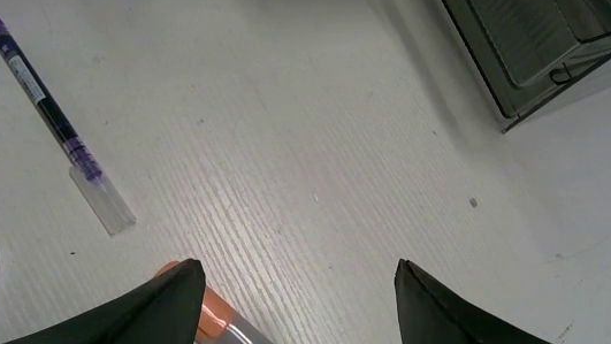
The forward distance from the fingertips along the gripper's pointing direction to the dark pen at (55, 121) is 0.11 m.
In this image, the dark pen at (55, 121) sits on the gripper's left.
